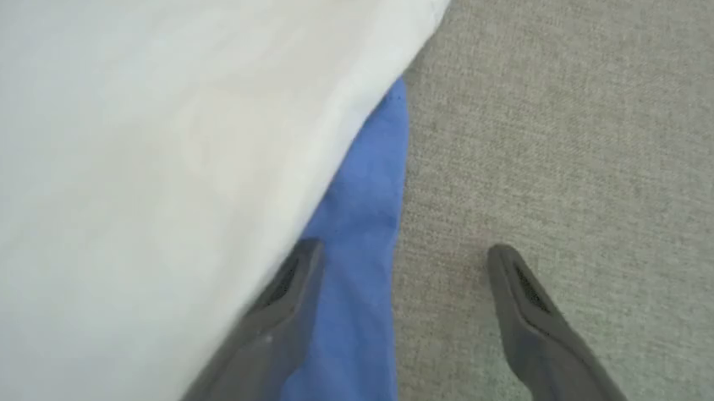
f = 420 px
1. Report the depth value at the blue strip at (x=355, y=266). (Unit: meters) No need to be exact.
~0.10 m
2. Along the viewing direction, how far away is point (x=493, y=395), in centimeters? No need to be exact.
~9 cm
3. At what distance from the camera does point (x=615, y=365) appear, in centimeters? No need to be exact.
~10 cm
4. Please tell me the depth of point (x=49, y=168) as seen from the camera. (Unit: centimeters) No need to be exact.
~11 cm
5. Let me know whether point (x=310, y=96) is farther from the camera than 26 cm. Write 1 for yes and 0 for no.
0
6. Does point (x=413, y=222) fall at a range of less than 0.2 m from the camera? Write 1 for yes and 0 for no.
1
